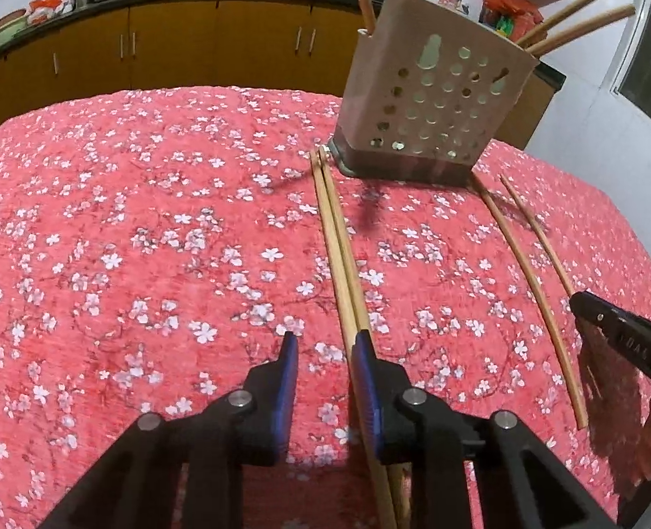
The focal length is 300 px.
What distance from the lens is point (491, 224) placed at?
0.23 m

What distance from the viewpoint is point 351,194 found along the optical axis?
0.698ft

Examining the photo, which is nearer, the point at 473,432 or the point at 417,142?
the point at 473,432

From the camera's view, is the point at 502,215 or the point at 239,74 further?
the point at 239,74

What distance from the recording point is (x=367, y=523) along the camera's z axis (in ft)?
0.29

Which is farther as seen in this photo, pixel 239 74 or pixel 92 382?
pixel 239 74

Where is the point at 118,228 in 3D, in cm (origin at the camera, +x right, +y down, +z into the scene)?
(-12.5, -2.2, 15.1)

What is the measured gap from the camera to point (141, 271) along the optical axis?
13.9 centimetres

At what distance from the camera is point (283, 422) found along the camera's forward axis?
0.07m

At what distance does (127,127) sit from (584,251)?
0.51 m

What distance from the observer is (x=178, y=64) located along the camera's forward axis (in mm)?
968

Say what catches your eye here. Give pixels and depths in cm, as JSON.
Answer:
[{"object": "perforated beige holder", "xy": [437, 109], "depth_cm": 18.9}]

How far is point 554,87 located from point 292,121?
201.4 centimetres

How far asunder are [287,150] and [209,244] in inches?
4.53

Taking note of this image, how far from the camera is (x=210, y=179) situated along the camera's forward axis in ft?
0.63

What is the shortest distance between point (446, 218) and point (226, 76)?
1.27 m

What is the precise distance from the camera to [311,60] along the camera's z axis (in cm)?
109.8

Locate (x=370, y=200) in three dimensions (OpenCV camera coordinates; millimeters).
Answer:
(32, -46, 213)
